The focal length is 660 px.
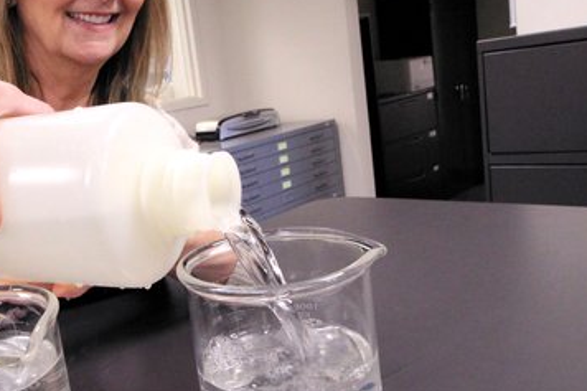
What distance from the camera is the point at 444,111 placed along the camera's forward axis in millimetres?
5415

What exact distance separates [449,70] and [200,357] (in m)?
5.20

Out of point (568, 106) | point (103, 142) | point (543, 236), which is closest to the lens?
point (103, 142)

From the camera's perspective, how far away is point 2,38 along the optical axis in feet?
3.63

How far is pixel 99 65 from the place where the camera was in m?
1.22

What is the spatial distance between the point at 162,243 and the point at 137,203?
0.12 feet

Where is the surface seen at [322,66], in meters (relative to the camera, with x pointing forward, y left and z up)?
(4.47, -0.16, 0.84)

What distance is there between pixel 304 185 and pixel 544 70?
98.2 inches

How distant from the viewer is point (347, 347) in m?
0.46

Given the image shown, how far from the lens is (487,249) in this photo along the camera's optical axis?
3.15ft

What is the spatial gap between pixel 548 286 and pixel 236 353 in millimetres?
494

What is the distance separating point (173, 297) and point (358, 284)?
0.46 metres

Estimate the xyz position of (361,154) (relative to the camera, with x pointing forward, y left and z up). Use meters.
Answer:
(4.49, -0.42, 0.27)

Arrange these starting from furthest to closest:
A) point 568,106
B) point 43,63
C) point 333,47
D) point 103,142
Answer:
point 333,47 → point 568,106 → point 43,63 → point 103,142

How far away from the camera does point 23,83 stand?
117cm

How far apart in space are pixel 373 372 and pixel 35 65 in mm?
986

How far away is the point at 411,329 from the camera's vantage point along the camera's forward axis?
29.2 inches

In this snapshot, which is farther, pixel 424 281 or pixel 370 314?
pixel 424 281

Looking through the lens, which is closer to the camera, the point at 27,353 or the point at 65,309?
the point at 27,353

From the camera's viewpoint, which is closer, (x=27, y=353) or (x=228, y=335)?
(x=27, y=353)

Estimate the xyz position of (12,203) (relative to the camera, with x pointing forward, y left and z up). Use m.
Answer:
(0.47, 0.21, -0.01)

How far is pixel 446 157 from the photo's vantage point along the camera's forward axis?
5.50 meters

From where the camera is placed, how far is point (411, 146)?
5.11 meters
